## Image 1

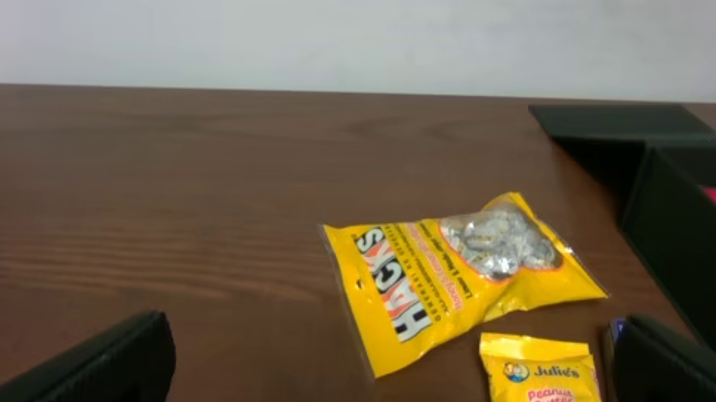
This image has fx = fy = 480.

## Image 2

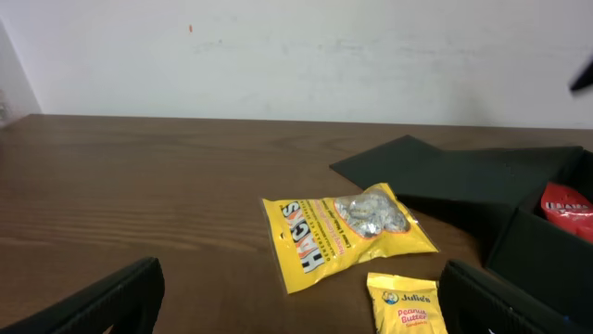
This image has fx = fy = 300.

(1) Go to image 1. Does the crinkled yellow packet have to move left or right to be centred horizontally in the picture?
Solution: left
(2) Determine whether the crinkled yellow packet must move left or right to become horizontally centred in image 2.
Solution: left
